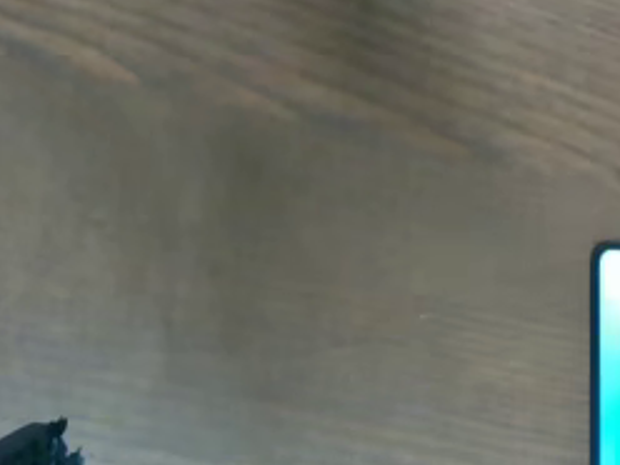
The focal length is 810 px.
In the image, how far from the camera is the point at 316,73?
0.40 meters

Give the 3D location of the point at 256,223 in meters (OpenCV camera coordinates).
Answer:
(-0.023, -0.004, 0.376)

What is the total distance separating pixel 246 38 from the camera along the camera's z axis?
39.5 centimetres

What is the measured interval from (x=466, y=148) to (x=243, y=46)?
0.390ft

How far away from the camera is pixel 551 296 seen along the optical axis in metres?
0.39

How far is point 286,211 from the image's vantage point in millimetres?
379

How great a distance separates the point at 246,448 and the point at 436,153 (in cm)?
16.2

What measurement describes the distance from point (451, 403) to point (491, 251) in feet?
0.25

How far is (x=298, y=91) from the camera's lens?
15.47 inches

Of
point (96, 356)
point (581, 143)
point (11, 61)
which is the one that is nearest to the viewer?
point (96, 356)

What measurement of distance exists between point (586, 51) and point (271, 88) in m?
0.17

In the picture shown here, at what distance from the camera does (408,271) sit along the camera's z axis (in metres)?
0.38

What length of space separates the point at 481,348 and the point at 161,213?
0.16 m

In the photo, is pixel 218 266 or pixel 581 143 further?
pixel 581 143

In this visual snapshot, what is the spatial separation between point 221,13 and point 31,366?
0.18 meters

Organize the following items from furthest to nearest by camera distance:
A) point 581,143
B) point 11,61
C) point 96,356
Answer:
point 581,143 > point 11,61 > point 96,356

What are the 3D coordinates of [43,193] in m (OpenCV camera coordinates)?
(-0.112, -0.017, 0.367)

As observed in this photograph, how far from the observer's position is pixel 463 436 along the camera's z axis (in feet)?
1.20

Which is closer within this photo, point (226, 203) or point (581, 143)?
point (226, 203)

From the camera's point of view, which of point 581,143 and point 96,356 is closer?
point 96,356

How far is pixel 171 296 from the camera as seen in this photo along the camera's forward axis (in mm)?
365

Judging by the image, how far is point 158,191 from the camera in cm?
37.4

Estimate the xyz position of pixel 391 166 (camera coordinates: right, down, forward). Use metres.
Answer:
(0.040, -0.032, 0.391)
